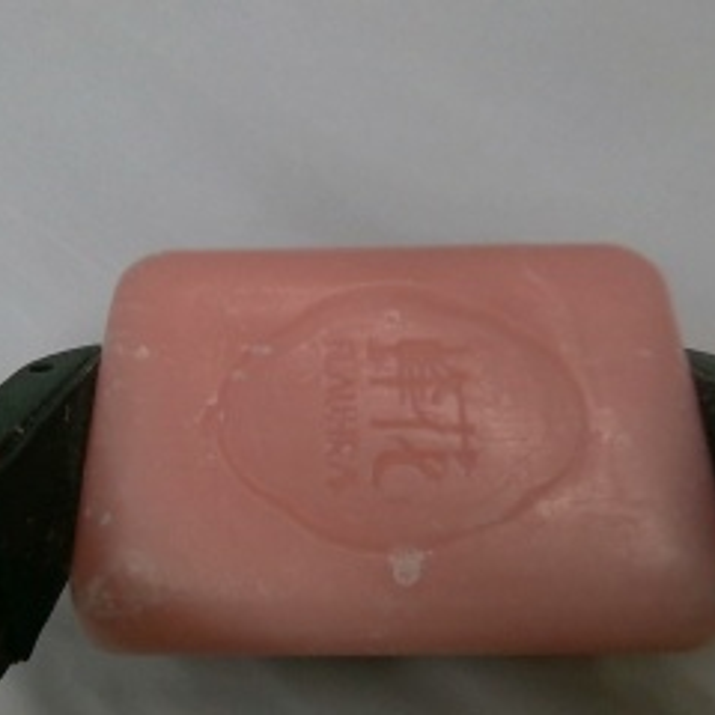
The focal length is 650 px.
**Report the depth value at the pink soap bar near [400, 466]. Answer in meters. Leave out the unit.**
0.071

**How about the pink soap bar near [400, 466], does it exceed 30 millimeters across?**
yes

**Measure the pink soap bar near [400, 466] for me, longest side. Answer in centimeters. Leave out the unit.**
7.1

